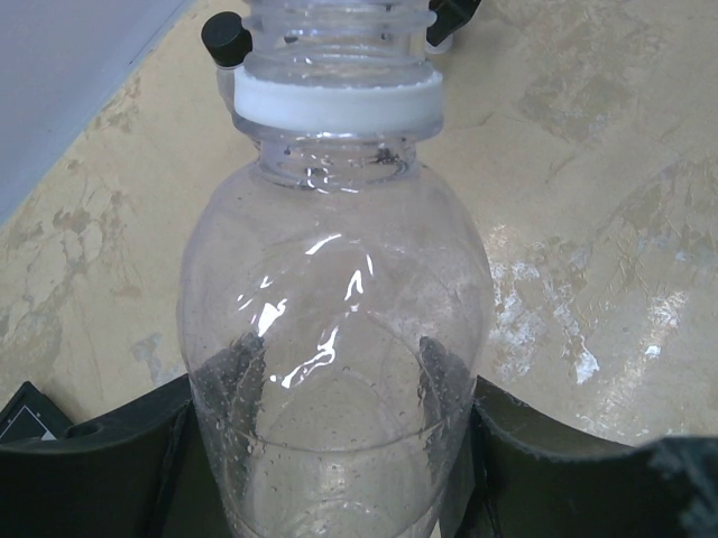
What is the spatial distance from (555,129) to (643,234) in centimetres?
11.5

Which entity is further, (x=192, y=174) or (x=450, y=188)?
(x=192, y=174)

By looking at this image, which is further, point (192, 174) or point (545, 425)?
point (192, 174)

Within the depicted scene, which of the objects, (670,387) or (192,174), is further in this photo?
(192,174)

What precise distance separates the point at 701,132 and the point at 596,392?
0.751 feet

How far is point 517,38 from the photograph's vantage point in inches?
16.14

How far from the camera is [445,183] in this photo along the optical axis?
0.381 metres

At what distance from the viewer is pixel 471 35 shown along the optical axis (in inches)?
16.61

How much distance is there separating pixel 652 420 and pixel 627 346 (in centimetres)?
5.1

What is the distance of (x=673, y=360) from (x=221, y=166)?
1.376ft

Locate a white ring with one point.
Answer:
(338, 108)

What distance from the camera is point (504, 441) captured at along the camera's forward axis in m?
0.068

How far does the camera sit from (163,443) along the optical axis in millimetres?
71

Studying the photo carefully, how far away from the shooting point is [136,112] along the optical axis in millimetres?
483

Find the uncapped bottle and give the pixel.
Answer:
[338, 304]

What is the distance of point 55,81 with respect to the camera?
1.568ft

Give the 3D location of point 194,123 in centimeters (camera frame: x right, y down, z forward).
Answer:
(-18.2, -15.8, 46.0)

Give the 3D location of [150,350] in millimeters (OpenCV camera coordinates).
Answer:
(-194, 70, 391)

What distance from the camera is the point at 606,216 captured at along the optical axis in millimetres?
344
